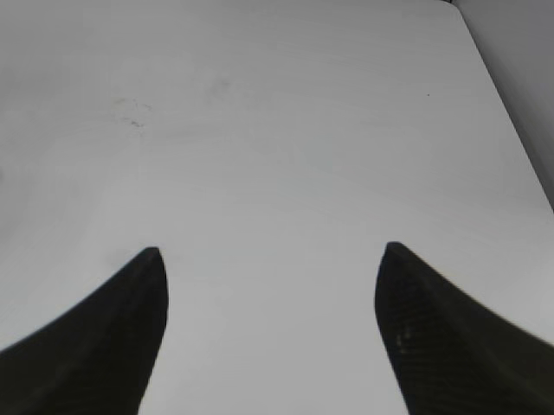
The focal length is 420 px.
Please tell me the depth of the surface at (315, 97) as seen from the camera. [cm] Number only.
47.1
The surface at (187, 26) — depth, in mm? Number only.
537
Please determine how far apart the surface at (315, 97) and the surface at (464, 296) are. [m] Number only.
0.401
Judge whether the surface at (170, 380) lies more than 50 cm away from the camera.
no
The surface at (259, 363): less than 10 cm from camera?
no
